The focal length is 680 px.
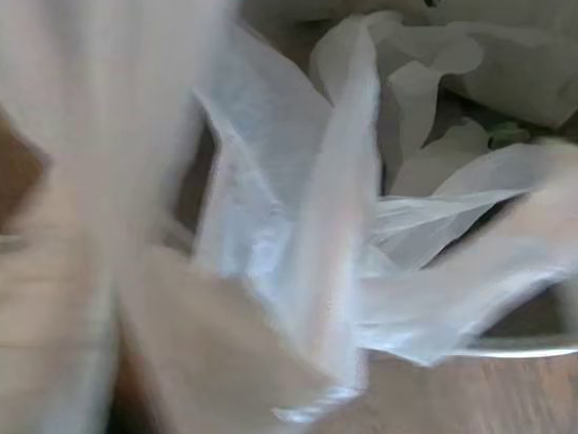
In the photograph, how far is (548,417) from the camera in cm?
53.6

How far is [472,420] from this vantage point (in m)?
0.557

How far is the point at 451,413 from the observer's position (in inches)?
22.05

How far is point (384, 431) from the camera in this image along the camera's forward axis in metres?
0.588

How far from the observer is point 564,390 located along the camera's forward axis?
522 mm

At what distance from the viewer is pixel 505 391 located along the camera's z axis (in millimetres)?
537

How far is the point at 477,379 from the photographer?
0.540 meters

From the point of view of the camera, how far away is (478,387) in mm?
542
